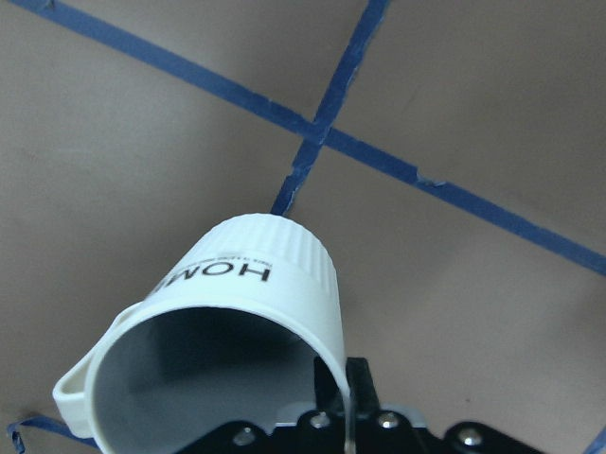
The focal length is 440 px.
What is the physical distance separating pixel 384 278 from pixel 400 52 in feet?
0.384

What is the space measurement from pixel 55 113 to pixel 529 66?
234 millimetres

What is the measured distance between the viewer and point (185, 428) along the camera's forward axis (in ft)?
0.556

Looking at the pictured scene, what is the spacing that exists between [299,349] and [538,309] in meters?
0.139

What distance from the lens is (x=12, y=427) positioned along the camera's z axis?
10.94 inches

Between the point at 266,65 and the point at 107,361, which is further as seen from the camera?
the point at 266,65

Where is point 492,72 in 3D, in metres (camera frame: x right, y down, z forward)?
(0.090, -0.075, 0.211)

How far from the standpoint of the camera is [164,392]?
17.8 cm

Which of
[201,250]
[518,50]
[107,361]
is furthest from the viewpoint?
[518,50]

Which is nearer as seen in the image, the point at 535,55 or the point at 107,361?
the point at 107,361

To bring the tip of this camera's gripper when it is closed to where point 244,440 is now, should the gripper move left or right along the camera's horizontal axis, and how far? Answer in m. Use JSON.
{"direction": "left", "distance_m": 0.027}

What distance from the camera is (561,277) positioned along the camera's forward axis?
242mm

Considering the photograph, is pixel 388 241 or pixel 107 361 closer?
pixel 107 361

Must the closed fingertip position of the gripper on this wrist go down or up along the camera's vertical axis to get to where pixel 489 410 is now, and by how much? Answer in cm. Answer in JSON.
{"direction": "down", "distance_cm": 5.4}

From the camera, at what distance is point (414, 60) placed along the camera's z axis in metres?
0.210

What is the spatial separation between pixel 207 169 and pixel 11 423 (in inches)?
8.37

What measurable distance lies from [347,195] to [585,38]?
0.134 meters

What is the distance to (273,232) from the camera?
0.183 metres

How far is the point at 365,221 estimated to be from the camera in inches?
9.22

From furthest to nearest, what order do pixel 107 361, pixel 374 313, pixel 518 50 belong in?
pixel 374 313
pixel 518 50
pixel 107 361

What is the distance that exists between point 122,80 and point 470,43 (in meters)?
0.168

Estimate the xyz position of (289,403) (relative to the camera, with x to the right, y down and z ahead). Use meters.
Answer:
(-0.007, 0.074, 0.186)

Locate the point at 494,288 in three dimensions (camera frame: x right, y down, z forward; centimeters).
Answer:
(10.6, 3.4, 24.5)

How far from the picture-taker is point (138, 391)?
0.167m

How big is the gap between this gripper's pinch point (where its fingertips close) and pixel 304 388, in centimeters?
3.5

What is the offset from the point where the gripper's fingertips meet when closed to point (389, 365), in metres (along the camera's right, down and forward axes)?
(0.038, 0.024, 0.101)

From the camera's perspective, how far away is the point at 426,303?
0.248m
